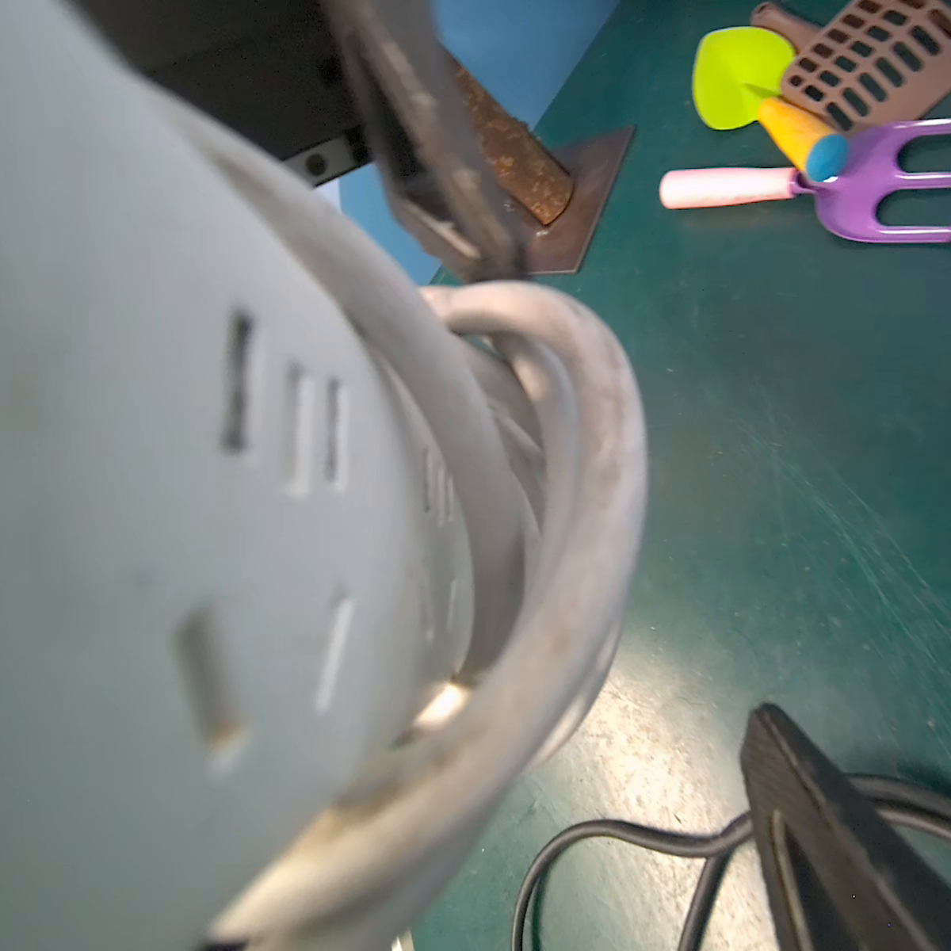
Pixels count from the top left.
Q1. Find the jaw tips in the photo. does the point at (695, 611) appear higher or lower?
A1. The point at (695, 611) is higher in the photo.

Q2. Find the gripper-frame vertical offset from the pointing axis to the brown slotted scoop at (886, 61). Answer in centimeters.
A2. The up/down offset of the brown slotted scoop at (886, 61) from the tool axis, in the gripper's frame, is 13.9cm up.

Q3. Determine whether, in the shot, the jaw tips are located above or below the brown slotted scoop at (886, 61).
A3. In the shot, the jaw tips are below the brown slotted scoop at (886, 61).

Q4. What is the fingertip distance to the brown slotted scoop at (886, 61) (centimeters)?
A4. The straight-line distance between the gripper tips and the brown slotted scoop at (886, 61) is 41.8cm.

